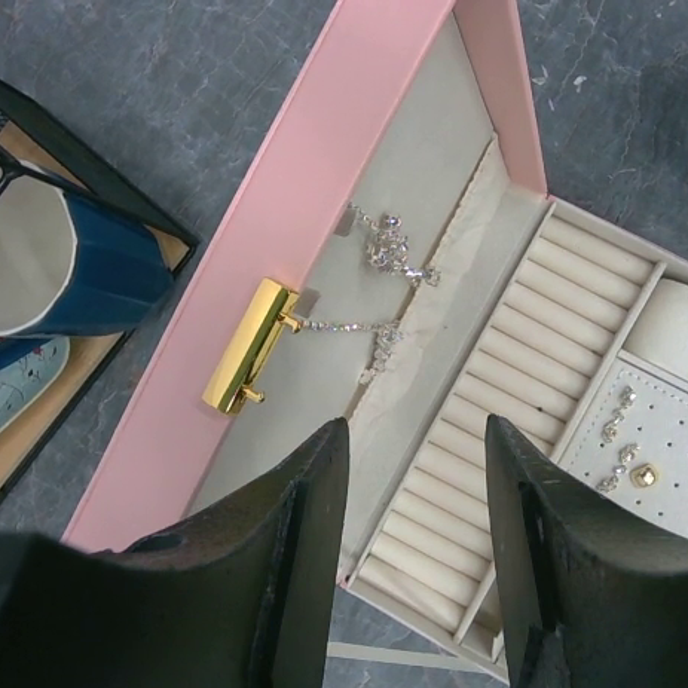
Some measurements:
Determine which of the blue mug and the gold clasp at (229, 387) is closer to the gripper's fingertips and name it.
gold clasp
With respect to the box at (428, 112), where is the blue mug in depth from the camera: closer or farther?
farther
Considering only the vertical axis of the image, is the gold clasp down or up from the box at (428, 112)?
down
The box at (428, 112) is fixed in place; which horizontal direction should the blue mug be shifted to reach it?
right
